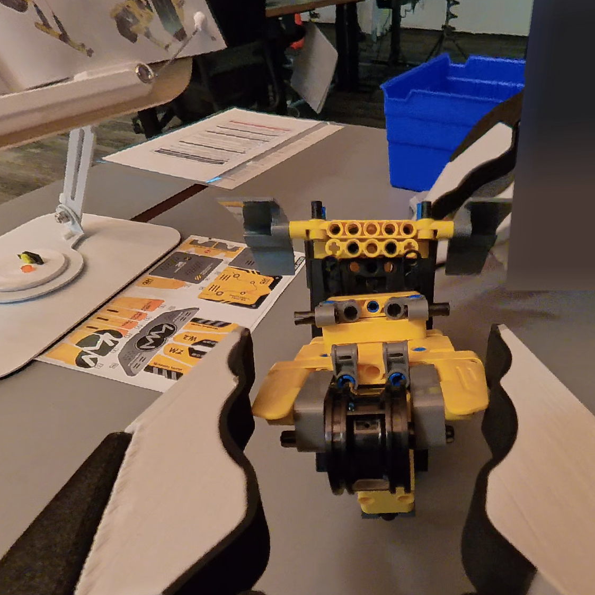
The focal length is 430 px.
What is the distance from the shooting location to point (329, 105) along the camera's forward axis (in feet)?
12.256

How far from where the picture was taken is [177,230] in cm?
47.9

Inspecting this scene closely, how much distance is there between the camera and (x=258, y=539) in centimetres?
6.8

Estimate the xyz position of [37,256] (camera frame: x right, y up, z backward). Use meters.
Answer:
(-0.211, 0.027, -0.411)

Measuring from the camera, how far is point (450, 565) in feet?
0.558

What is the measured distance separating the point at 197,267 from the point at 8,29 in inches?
7.06

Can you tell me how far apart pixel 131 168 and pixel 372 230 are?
51.2cm

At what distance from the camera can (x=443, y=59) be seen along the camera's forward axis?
1.946 ft

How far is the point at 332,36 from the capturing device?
4.743 meters

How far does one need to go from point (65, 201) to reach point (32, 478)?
0.944 ft

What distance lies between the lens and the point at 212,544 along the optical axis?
0.212 feet

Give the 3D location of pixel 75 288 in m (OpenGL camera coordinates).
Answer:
(-0.176, 0.001, -0.393)

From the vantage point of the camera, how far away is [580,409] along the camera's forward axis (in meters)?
0.085

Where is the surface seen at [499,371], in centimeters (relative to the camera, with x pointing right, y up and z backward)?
(5.4, -2.0, -10.6)

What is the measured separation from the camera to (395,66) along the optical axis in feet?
15.406
